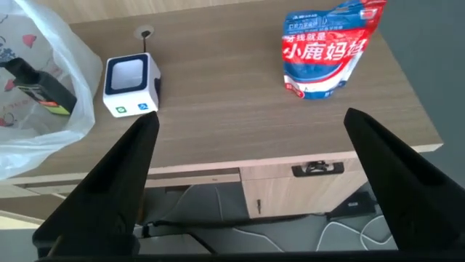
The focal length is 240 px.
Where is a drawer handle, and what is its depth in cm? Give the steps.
Position in the image: (318, 169)
Edge pixels: (292, 170), (343, 165)
Apparent size = √((343 - 292)² + (170 - 165)²) = 51 px
Actual size ≈ 10.2 cm
Depth = focal length · actual size / apparent size = 240 · 10.2 / 51 = 48.0 cm
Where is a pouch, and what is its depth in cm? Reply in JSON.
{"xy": [324, 47], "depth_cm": 39.5}
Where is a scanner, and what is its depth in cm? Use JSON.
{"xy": [130, 86], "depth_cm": 46.3}
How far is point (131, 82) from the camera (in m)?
0.468
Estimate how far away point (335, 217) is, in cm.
102.6
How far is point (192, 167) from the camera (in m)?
0.432
